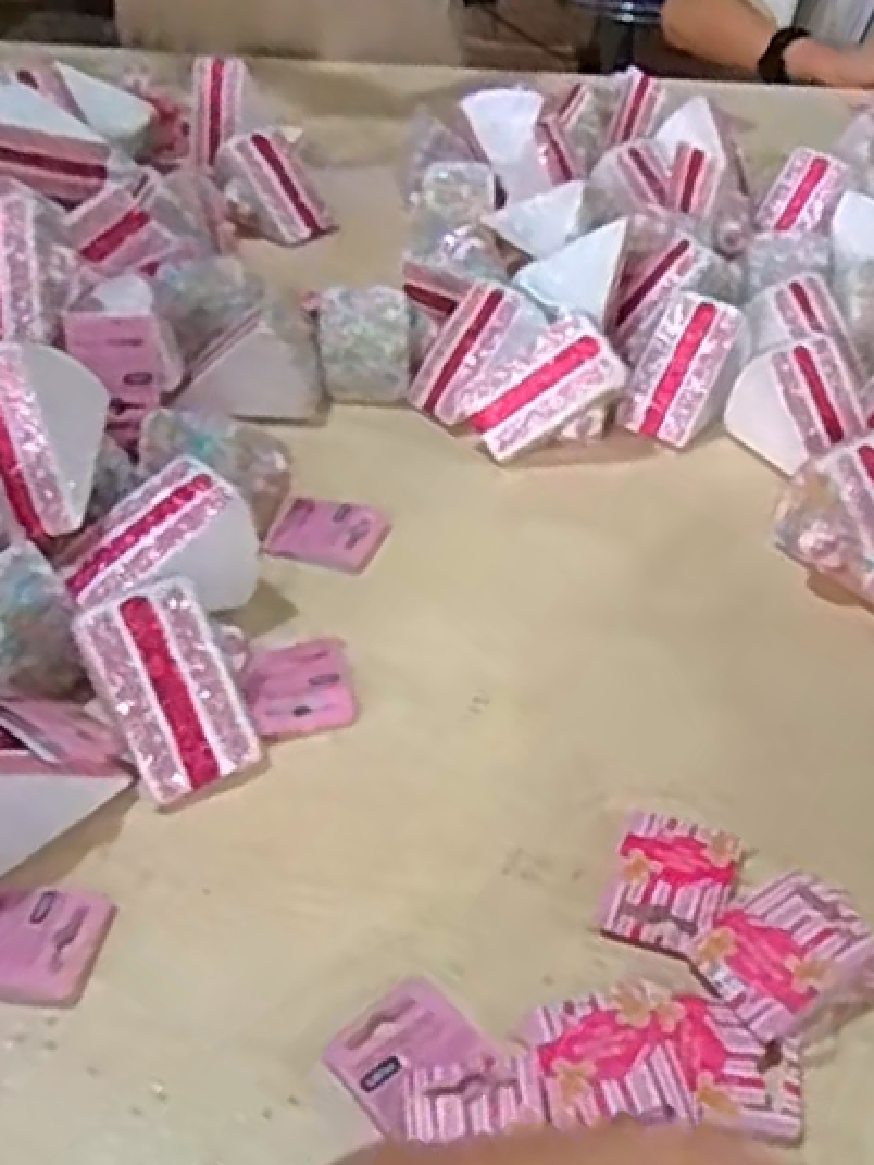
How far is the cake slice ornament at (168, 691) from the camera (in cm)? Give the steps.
Opposite edges: (121, 590), (213, 788)
True size: about 9.0 cm
Size in the image = sqrt((213 - 121)^2 + (788 - 590)^2) = 218 px
Focal length: about 1230 px
Depth = focal length * true size / size in the image = 1230 * 9.0 / 218 = 50.8 cm
